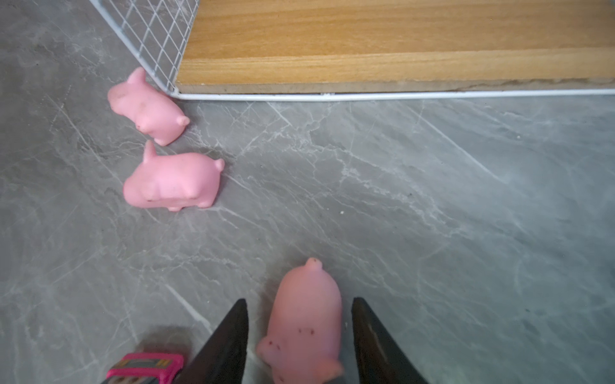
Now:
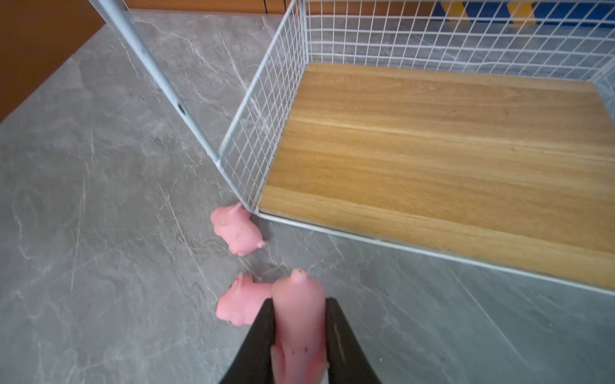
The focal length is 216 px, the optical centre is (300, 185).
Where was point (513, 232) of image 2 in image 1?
[475, 49]
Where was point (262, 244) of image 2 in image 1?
[184, 120]
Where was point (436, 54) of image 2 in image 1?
out of view
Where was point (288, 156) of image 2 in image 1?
[208, 25]
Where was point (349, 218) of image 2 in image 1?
[289, 72]
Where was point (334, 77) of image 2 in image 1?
out of view
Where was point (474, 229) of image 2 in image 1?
[432, 55]
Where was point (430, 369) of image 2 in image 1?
[397, 208]
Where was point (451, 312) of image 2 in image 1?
[415, 149]
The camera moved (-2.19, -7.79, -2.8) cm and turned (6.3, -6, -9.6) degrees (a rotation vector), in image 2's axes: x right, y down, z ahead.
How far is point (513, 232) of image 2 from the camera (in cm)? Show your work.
In image 1: (475, 49)
Lens distortion: small, but non-square pixels can throw off triangulation
Estimated depth ≈ 15.8 cm
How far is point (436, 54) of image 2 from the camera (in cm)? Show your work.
In image 1: out of view, so can't triangulate
Estimated depth ≈ 26.9 cm
